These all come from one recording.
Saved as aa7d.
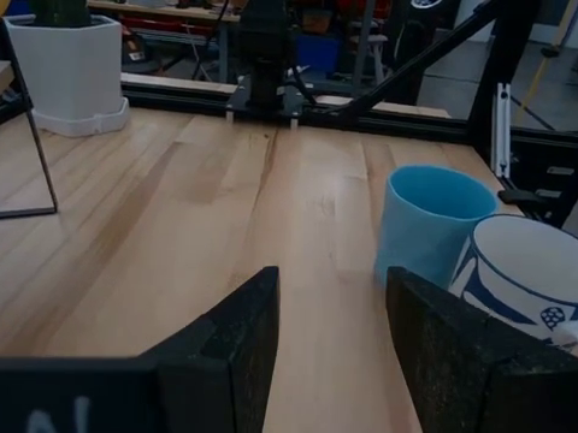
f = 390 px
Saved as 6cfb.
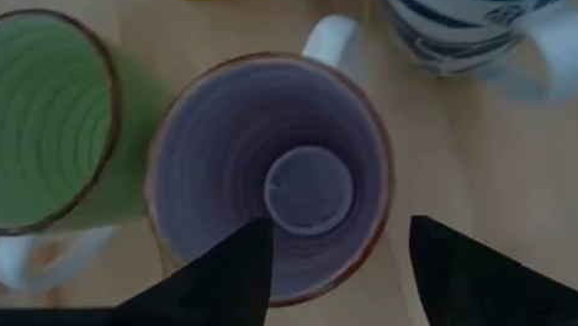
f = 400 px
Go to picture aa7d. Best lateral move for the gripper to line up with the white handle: right.
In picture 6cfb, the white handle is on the left.
